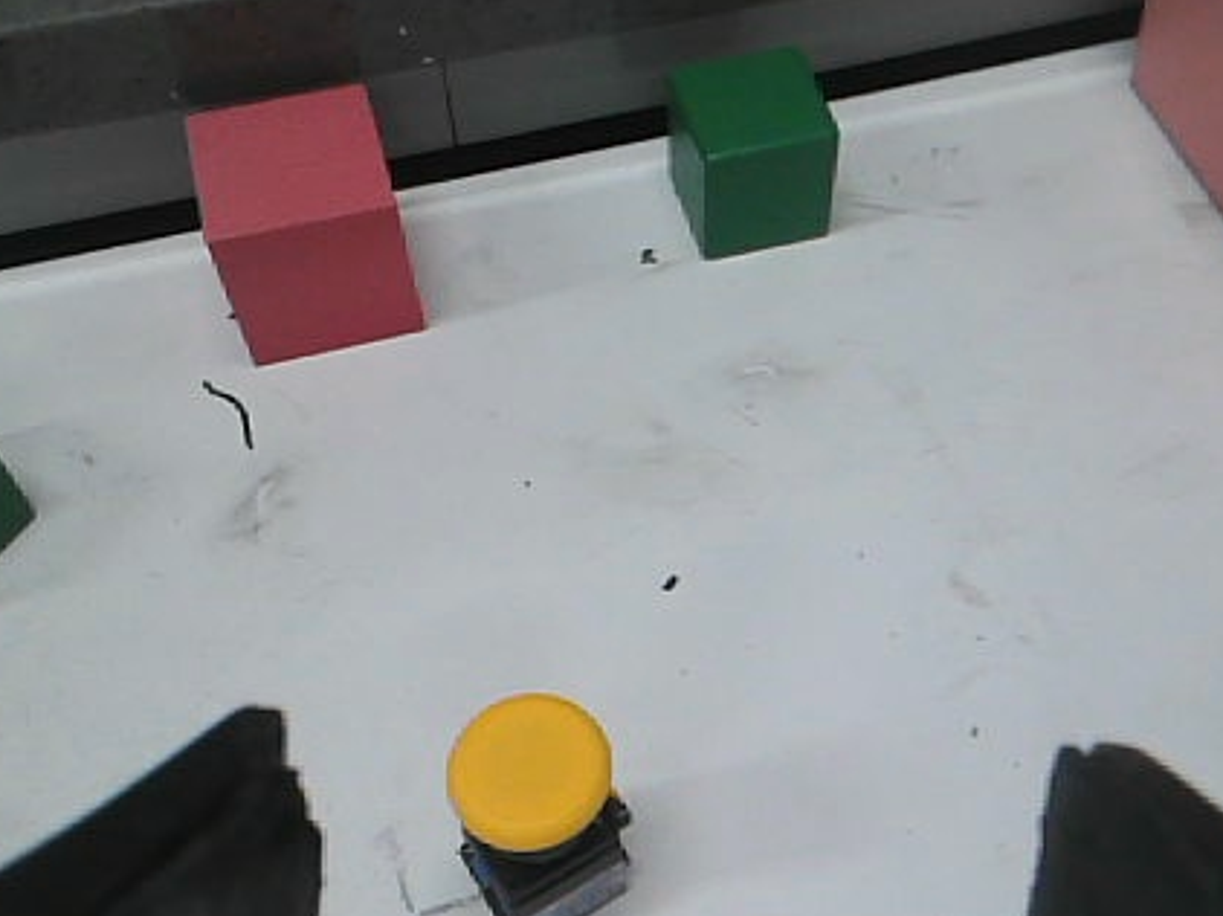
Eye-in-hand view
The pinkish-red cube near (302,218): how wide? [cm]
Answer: Around 5.8 cm
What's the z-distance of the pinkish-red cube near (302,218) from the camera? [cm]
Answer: Around 44.1 cm
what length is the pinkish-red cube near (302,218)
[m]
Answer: Around 0.082 m
